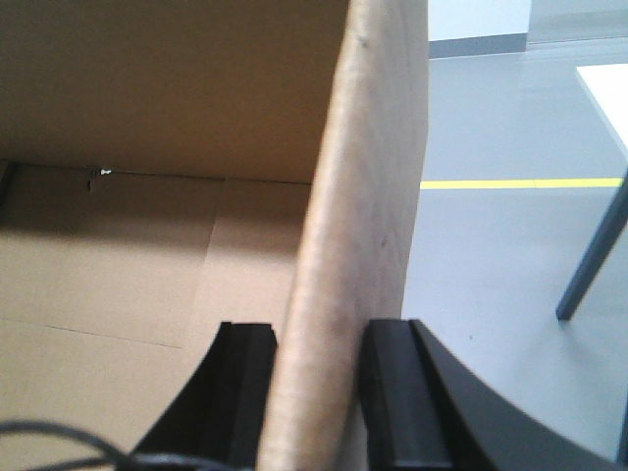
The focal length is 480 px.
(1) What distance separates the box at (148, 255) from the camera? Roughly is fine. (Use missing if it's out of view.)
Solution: Roughly 366 millimetres from the viewpoint.
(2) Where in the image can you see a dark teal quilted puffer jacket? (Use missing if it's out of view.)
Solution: missing
